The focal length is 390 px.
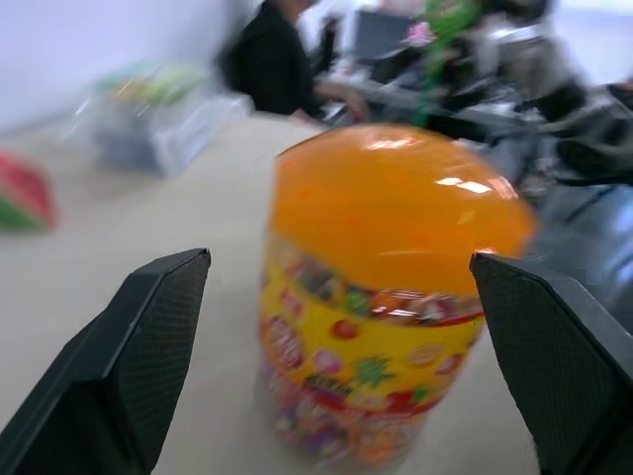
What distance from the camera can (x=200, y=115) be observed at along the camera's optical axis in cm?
60.9

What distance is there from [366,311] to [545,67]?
1.215ft

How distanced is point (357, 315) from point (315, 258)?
0.095ft

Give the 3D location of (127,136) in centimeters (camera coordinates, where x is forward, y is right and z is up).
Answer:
(56.7, -27.5, 14.9)

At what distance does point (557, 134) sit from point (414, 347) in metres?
0.38

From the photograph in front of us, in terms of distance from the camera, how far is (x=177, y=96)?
1.803 feet

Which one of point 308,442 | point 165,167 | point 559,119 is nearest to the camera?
point 308,442

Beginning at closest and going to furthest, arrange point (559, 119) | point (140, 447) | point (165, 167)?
point (140, 447) → point (559, 119) → point (165, 167)

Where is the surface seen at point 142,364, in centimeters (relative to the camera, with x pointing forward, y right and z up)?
(6.4, -2.8, -2.1)

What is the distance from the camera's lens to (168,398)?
7.3cm

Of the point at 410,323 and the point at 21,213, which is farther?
the point at 21,213

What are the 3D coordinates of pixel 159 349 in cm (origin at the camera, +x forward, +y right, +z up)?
(7.0, -2.8, -2.0)

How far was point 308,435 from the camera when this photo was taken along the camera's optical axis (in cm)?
23.4

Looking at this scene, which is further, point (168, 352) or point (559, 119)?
point (559, 119)

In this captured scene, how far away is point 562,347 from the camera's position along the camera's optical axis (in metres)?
0.07

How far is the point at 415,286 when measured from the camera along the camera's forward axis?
152mm

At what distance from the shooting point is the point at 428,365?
176 mm

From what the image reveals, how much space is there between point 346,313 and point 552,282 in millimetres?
98

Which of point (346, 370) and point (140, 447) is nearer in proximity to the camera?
point (140, 447)

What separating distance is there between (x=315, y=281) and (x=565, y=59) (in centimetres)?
38.4

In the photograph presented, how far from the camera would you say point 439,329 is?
163mm

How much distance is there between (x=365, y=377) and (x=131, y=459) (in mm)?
128

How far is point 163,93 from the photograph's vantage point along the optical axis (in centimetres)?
54.6
